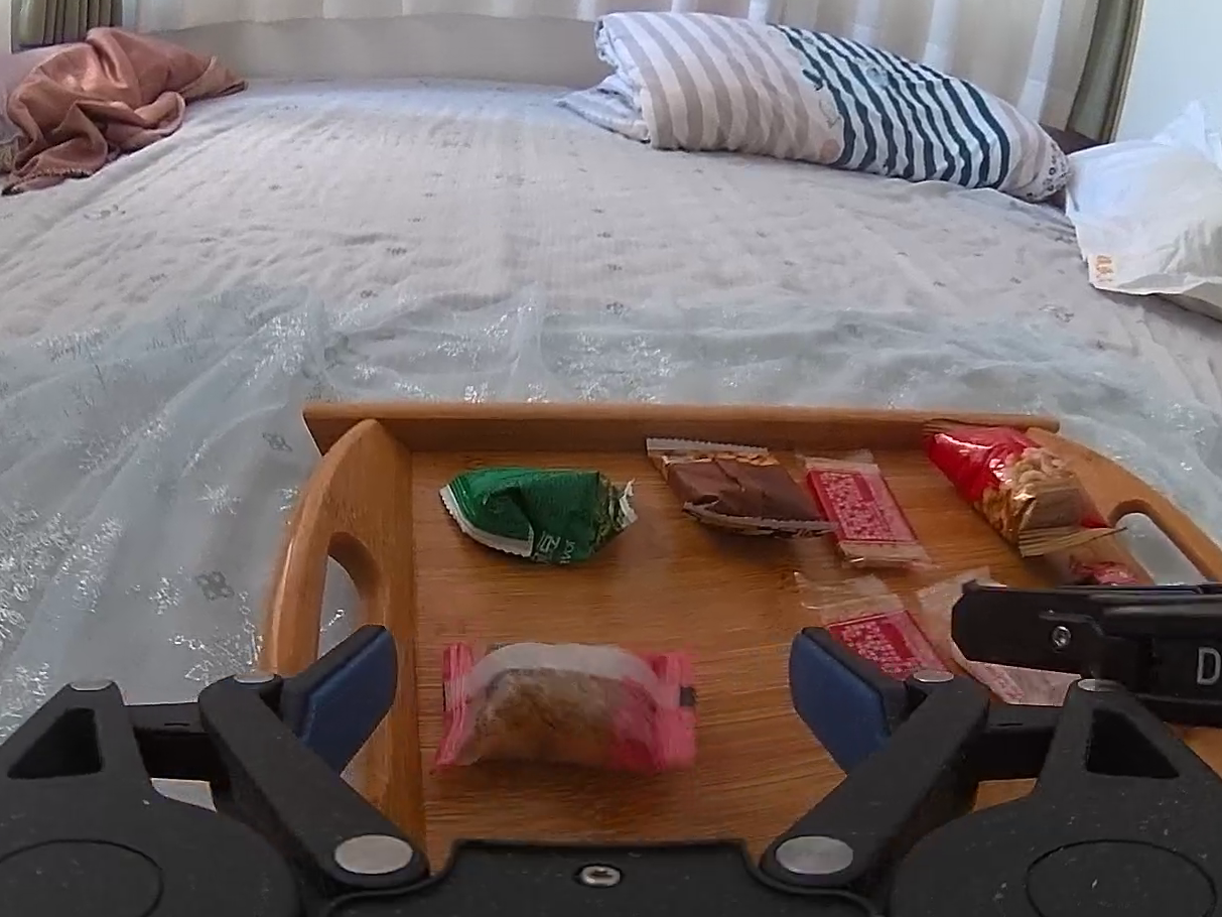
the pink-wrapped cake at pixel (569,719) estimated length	6 cm
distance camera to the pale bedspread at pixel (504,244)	52 cm
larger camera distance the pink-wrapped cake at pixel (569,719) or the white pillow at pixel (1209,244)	The white pillow
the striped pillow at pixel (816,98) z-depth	102 cm
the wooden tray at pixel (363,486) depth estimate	24 cm
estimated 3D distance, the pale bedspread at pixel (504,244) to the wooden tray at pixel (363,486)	32 cm
